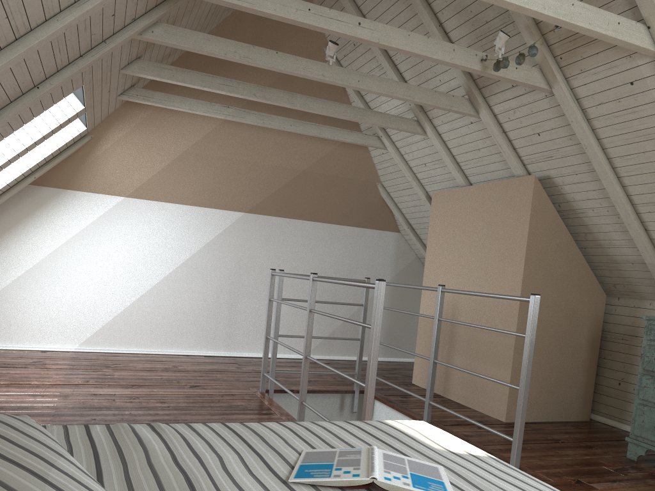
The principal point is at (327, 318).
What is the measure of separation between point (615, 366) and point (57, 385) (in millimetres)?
3586

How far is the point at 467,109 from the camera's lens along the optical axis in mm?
3419

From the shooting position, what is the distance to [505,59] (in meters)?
2.52

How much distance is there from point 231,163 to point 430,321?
2084 mm

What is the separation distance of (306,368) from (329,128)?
2201mm

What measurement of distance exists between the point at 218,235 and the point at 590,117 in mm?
3106

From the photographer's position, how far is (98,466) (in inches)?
39.0

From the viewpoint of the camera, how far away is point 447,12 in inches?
122

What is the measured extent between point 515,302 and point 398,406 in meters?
1.00

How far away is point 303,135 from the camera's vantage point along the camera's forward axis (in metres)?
4.65

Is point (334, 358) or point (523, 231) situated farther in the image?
point (334, 358)

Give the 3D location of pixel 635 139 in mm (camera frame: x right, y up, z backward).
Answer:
(1526, 887, -2787)

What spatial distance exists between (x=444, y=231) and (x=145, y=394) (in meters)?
2.45

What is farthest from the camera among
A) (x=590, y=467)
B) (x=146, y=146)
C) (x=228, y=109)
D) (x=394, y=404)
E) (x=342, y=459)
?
(x=146, y=146)

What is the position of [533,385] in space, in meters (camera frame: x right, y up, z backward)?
(1.32, -0.43, -3.60)

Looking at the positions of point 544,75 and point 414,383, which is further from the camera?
point 414,383

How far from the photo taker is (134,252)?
15.4ft

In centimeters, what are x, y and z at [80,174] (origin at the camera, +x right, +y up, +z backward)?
(-194, 113, -441)

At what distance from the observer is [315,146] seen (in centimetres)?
474

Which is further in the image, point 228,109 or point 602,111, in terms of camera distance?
point 228,109

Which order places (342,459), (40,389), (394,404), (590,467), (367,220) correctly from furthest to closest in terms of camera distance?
1. (367,220)
2. (394,404)
3. (40,389)
4. (590,467)
5. (342,459)

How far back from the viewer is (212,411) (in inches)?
125

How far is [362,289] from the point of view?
553cm
